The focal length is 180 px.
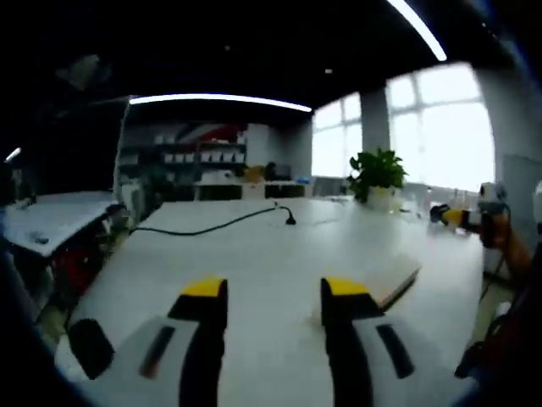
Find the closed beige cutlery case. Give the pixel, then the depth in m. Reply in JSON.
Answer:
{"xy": [395, 285], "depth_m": 0.205}

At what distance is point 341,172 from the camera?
3.465m

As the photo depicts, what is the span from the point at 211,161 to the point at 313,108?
310.1 centimetres

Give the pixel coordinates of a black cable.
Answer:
(212, 227)

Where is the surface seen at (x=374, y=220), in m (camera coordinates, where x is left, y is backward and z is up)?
(-0.420, -0.672, -0.078)

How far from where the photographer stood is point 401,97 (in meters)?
1.921

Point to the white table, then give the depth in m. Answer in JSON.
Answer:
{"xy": [254, 254], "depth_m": 0.370}

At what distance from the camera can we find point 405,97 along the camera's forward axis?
1.868m

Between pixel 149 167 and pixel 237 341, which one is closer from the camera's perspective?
pixel 237 341

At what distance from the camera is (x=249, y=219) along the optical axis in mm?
658

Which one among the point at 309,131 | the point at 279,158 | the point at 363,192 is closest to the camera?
the point at 363,192

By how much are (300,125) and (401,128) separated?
3.202 m

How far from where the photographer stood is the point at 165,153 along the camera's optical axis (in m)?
4.066

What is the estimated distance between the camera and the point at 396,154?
7.298ft

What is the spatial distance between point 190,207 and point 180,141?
439.1cm

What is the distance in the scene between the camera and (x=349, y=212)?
83.5cm

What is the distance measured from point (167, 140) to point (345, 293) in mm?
5323

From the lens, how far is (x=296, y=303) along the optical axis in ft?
0.709

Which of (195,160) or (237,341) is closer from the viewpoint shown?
(237,341)

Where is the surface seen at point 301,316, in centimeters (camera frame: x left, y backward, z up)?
(-3.2, -19.0, -14.6)
